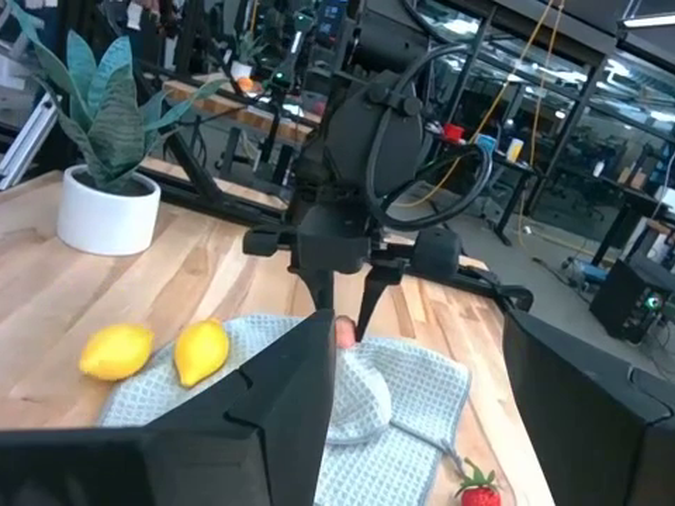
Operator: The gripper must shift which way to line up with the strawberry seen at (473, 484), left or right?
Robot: Right
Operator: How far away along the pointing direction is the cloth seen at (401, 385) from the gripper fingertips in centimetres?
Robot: Approx. 30.7 centimeters
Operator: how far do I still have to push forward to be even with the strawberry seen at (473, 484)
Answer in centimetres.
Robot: Approx. 21.2 centimeters
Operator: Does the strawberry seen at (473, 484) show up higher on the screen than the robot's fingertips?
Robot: No
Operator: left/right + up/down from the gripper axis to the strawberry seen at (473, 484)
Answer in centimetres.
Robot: Right 6.5 centimeters / down 28.0 centimeters
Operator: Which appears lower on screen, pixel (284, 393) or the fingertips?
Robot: Pixel (284, 393)
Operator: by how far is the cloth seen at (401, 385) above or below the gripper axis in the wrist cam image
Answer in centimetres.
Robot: Down 24.5 centimeters
